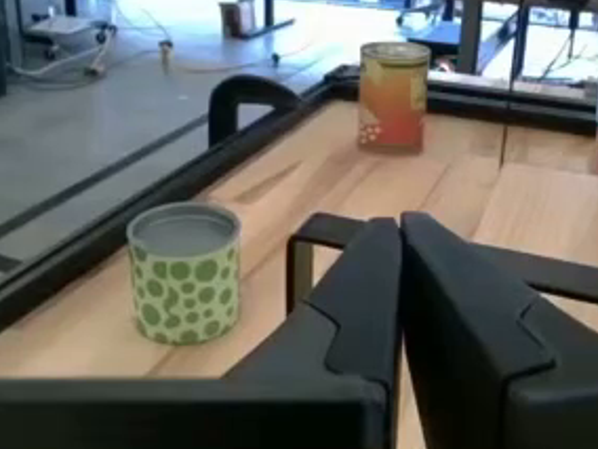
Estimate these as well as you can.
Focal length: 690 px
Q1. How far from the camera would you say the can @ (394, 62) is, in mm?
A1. It's 642 mm away.

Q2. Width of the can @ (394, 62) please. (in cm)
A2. Somewhere near 6.3 cm.

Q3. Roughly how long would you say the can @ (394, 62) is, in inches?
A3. I'd say 4.0 in.

